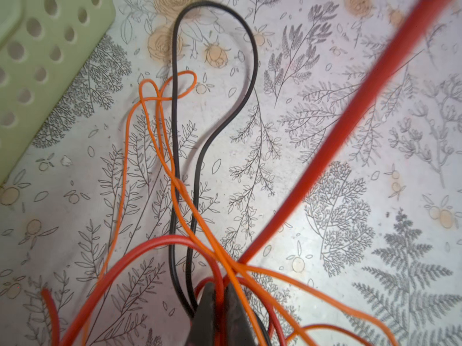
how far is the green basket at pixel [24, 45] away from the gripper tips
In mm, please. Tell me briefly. Roughly 151 millimetres.
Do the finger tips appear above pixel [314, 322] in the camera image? Yes.
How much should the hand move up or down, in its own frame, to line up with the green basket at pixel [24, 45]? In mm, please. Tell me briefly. Move 102 millimetres up.
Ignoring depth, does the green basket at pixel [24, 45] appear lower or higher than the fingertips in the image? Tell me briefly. In the image, the green basket at pixel [24, 45] appears higher than the fingertips.
